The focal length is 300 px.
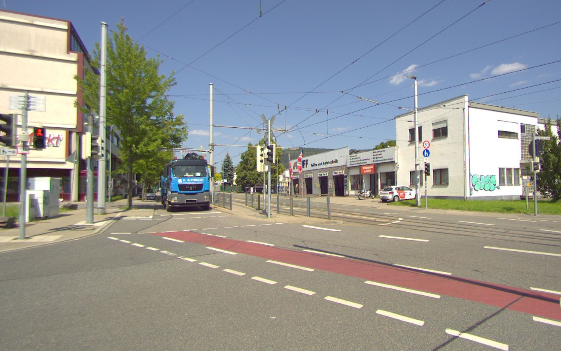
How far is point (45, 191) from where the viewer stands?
12.2m

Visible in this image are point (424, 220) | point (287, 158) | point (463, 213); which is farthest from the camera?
point (287, 158)

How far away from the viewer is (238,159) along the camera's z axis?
7924cm

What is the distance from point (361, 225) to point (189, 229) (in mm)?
5860

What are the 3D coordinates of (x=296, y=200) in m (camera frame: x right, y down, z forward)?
(0.77, 1.19, 14.57)

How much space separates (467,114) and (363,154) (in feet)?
43.3

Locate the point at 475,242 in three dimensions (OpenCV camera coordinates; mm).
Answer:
(4953, 1640, 7497)

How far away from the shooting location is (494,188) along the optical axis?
1062 inches

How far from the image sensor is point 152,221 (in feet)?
39.4

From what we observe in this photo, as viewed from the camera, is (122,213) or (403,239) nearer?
(403,239)

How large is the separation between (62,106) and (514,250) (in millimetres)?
39202

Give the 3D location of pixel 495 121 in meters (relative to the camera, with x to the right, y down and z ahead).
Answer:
(19.89, -4.80, 27.39)

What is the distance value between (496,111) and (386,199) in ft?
42.2

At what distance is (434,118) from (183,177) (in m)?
23.5

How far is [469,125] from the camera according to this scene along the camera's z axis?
2601cm

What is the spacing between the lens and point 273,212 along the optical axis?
1505cm

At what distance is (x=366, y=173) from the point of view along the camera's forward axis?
38.5 metres

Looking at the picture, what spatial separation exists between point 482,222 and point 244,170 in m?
65.4

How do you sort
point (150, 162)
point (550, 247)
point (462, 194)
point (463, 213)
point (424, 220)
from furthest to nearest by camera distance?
point (150, 162) > point (462, 194) > point (463, 213) > point (424, 220) > point (550, 247)

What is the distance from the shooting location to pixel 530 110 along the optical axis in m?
29.3

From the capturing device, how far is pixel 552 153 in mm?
21730

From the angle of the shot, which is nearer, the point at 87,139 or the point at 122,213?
the point at 87,139
